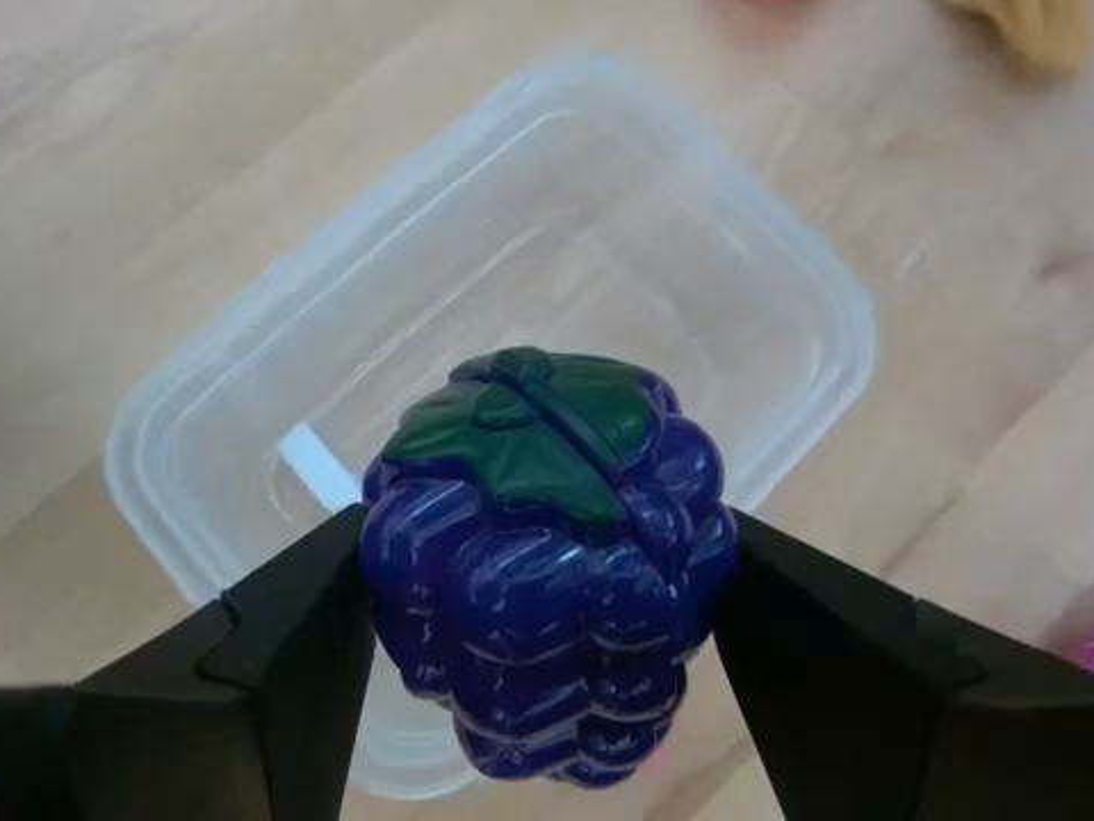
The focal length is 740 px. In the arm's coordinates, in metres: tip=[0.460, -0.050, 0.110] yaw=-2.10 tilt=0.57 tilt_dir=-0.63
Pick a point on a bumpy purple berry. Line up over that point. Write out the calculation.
Bumpy purple berry: at (548, 580)
Where the gripper would land: (552, 545)
Error right in the picture ≈ -0.006 m
Error up in the picture ≈ -0.005 m
Picture right, in the arm's axes = (cos(yaw), sin(yaw)) = (cos(-2.10), sin(-2.10)) = (-0.505, -0.863)
Picture up, in the arm's axes = (-sin(yaw), cos(yaw)) = (0.863, -0.505)
Move = error right · picture right + error up · picture up = -0.006 · (-0.505, -0.863) + (-0.005) · (0.863, -0.505) = (-0.001, 0.008) m
Goal = tip + move = (0.460, -0.050) + (-0.001, 0.008) = (0.459, -0.042) m
Distance to move = √((-0.001)² + 0.008²) = 0.008 m
Lined up before the move (within 0.02 m)? 0.008 < 0.02, so yes
